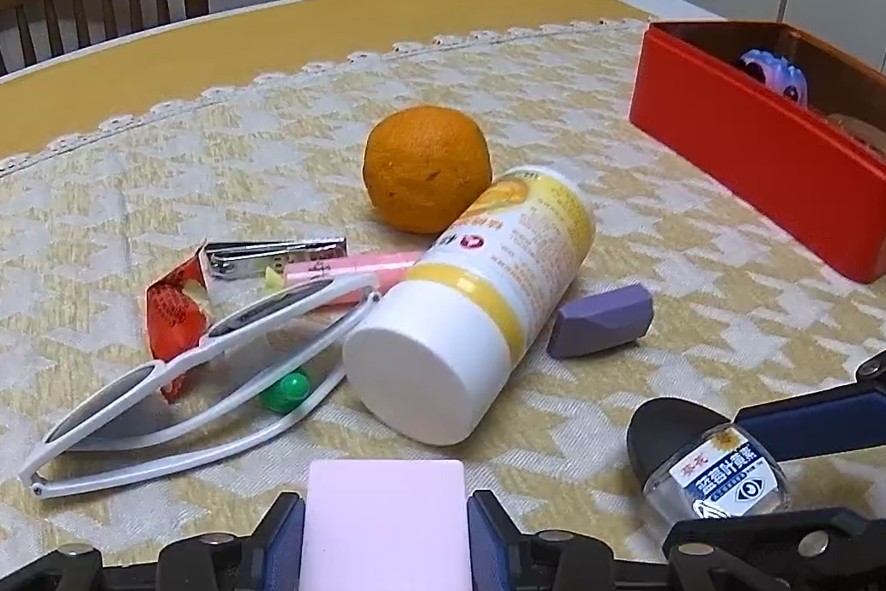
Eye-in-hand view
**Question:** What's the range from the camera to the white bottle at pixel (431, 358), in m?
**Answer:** The camera is 0.168 m from the white bottle at pixel (431, 358).

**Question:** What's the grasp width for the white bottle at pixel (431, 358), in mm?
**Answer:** Probably around 41 mm.

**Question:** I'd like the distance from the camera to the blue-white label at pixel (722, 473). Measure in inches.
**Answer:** Roughly 6.0 in from the viewpoint.

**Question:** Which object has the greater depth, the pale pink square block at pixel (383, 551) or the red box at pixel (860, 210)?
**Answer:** I think the red box.

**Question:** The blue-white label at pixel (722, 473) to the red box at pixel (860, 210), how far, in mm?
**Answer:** About 186 mm.

